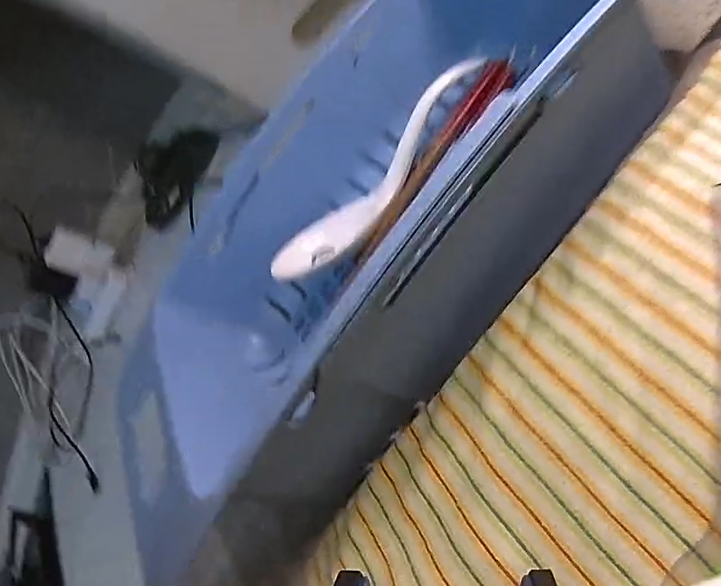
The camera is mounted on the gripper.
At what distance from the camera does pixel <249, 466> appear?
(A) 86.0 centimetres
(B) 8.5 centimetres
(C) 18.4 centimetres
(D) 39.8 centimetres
C
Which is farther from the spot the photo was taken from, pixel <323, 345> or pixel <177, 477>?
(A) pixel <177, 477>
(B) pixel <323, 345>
A
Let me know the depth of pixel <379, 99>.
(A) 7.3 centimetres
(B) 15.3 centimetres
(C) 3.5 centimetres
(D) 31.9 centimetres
D
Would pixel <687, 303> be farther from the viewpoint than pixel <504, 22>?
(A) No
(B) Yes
A
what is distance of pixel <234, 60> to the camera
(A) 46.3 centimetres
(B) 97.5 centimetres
A
